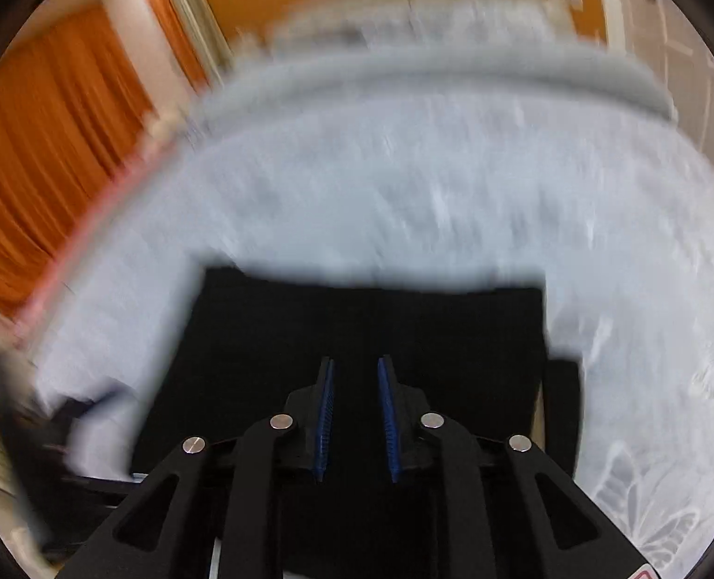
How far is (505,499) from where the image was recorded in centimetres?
5.1

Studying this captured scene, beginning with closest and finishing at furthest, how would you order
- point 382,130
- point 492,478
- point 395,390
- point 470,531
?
point 470,531 → point 492,478 → point 395,390 → point 382,130

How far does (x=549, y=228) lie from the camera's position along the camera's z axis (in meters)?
0.227

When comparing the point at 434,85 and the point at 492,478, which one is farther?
the point at 434,85

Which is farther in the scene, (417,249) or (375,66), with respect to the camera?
(375,66)

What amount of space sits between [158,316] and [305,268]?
0.214 meters

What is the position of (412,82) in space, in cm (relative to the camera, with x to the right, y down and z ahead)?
(14.9, -56.2, 62.3)

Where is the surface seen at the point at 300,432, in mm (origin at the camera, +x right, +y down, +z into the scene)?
(-17, 42, 76)

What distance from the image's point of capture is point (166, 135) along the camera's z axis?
1.621 meters

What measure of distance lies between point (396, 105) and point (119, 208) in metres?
1.686

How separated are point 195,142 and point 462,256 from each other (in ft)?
3.738

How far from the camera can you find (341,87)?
0.716 m

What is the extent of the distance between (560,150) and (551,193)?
4.88 inches

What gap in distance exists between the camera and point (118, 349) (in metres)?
0.296

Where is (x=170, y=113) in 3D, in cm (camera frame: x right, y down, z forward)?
(-145.8, -139.6, 159.6)

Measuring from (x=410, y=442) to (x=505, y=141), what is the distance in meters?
0.416

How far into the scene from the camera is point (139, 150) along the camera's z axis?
1676 millimetres

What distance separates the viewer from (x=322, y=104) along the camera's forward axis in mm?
653

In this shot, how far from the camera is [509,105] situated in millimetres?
419

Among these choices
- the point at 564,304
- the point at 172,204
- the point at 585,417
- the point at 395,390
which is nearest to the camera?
the point at 395,390

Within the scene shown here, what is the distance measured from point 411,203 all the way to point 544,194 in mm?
152

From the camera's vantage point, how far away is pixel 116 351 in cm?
29.6

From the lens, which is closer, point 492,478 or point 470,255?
point 492,478
